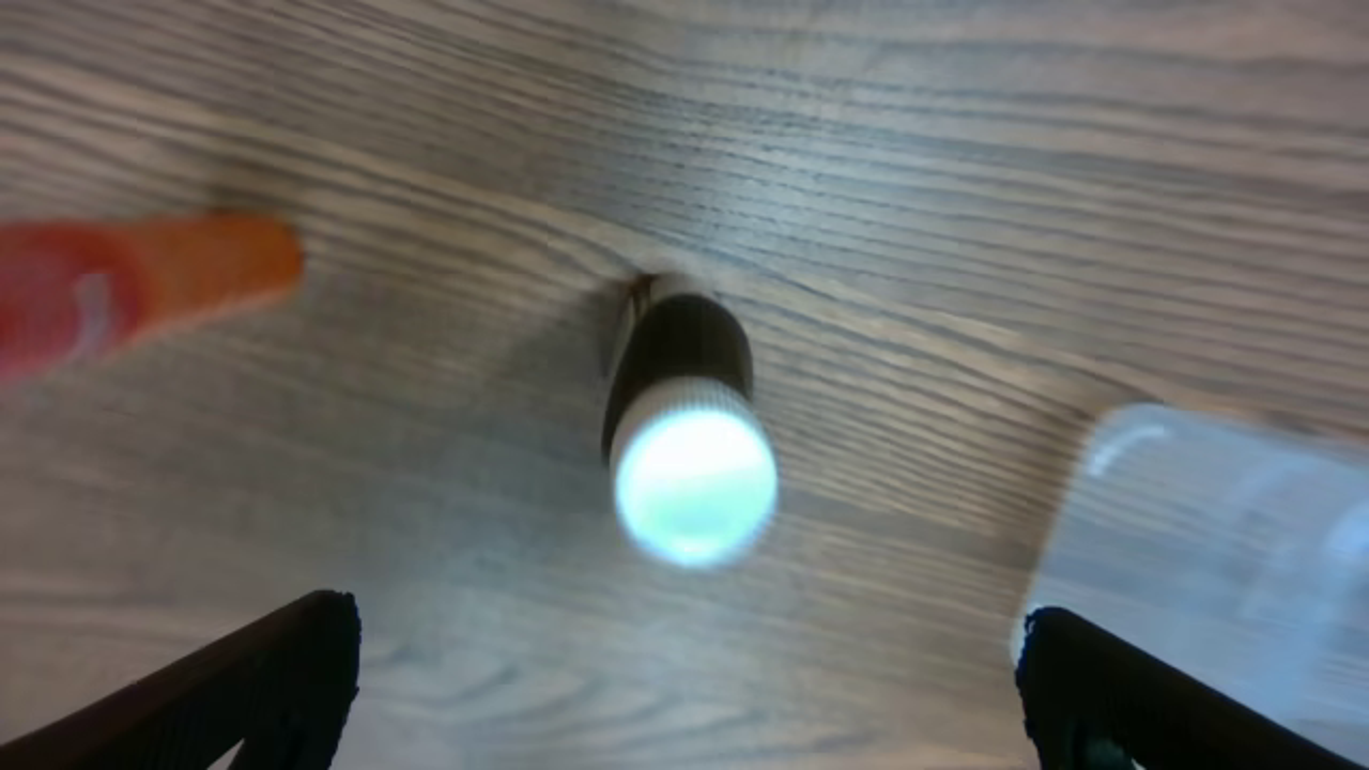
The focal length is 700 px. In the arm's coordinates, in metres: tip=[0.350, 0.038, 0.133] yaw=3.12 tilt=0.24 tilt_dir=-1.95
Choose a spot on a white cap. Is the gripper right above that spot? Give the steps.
White cap: at (691, 458)
Spot straight below the gripper: (668, 539)
Error right in the image ≈ 0.004 m
Error up in the image ≈ 0.016 m
Image right, in the arm's axes = (cos(yaw), sin(yaw)) = (cos(3.12), sin(3.12)) = (-1.000, 0.022)
Image up, in the arm's axes = (-sin(yaw), cos(yaw)) = (-0.022, -1.000)
Move = error right × image right + error up × image up = 0.004 × (-1.000, 0.022) + 0.016 × (-0.022, -1.000) = (-0.004, -0.016) m
Target = tip + move = (0.350, 0.038) + (-0.004, -0.016) = (0.346, 0.022) m
Distance to move = √((-0.004)² + (-0.016)²) = 0.016 m
Lined up (within 0.02 m)? 0.016 < 0.02, so yes
